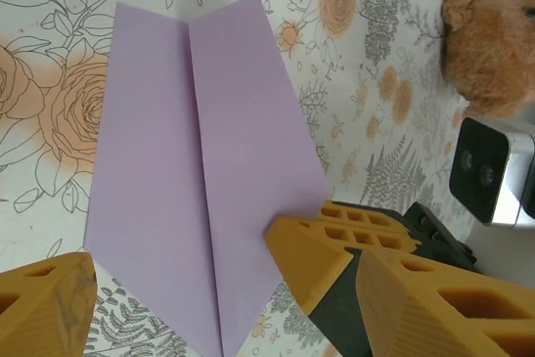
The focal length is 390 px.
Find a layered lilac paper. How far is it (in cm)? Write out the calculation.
Position in the image: (205, 154)
Edges: (95, 158), (328, 190)
Apparent size = sqrt((328 - 95)^2 + (190 - 158)^2) = 235 px
Physical size ≈ 10.4 cm
Depth = focal length * physical size / apparent size = 390 * 10.4 / 235 = 17.3 cm
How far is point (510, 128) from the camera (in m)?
0.165
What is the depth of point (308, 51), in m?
0.233
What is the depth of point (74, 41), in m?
0.137
